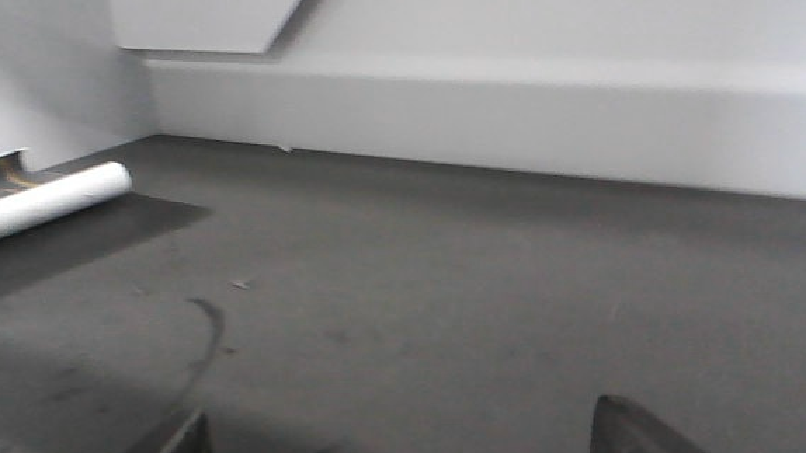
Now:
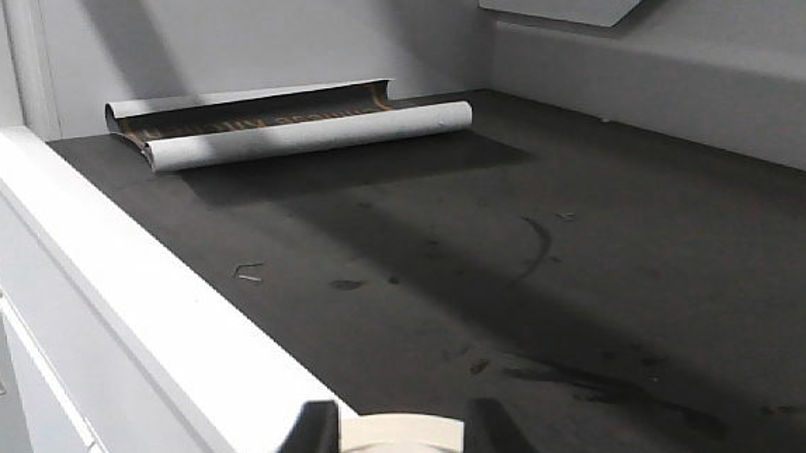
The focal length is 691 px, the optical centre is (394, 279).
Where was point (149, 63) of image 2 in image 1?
out of view
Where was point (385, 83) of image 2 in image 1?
[17, 155]
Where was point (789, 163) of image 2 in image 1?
[467, 162]
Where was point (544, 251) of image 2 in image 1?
[215, 343]
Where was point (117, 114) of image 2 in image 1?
out of view
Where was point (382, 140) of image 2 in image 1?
[14, 232]
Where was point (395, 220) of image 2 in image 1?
[18, 350]
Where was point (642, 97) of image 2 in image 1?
[316, 119]
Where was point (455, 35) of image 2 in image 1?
[99, 84]
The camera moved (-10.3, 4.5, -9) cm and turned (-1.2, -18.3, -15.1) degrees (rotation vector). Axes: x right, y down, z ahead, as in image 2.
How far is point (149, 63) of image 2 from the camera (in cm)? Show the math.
Match in image 1: out of view, so can't triangulate
Estimated depth ≈ 86.8 cm
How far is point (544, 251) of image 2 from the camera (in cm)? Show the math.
Match in image 1: (215, 343)
Lens distortion: small
Without the rotation = (215, 343) rotated by (1.2, 18.3, 15.1) degrees = (429, 308)
Shift in x = 429 - 544 = -115 px
Pixels from centre = 429 - 394 = 35 px
Depth = (focal length * move right - pixels from centre * move ahead) / shift = (691 * (-10.3) - 35 * (-9)) / (-115) = (-7117.3 - (-315)) / (-115) = -6802.3 / (-115) = 59.2 cm
